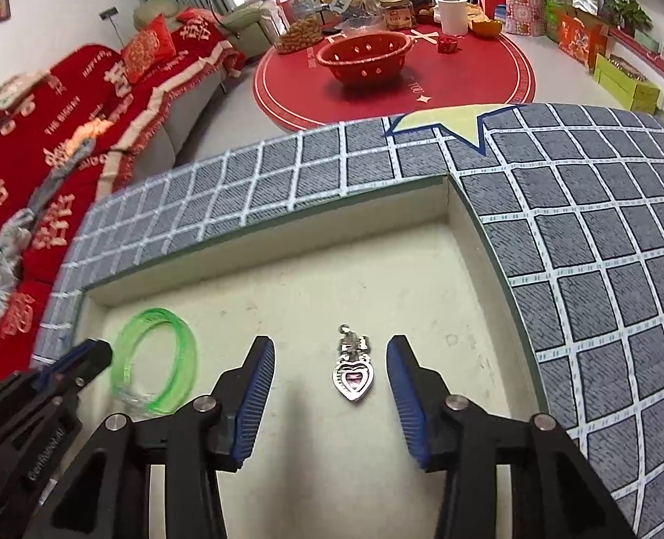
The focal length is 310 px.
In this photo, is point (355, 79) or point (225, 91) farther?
point (225, 91)

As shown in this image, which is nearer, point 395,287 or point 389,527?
point 389,527

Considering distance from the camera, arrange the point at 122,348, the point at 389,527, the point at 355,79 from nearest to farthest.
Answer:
the point at 389,527, the point at 122,348, the point at 355,79

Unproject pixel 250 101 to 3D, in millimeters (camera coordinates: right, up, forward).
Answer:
(-477, 986, 1580)

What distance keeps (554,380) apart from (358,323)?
0.11 meters

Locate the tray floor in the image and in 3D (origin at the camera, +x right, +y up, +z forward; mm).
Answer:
(388, 289), at (30, -11, 162)

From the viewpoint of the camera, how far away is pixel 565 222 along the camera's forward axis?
15.0cm

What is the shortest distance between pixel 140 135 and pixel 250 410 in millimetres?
1216

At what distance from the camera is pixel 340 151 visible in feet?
0.78

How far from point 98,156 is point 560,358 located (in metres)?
1.23

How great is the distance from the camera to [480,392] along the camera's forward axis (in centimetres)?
12.2

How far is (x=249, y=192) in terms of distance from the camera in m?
0.24

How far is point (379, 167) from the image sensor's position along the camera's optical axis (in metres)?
0.21

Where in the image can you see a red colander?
[362, 57]

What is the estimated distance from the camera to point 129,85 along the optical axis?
1375 millimetres

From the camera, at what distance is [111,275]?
19.1 centimetres

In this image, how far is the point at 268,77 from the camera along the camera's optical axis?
67.0cm

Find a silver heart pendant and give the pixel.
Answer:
(354,373)

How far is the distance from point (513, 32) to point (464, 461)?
247.7cm

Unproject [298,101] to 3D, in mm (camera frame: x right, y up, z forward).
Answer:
(-66, 329, 543)
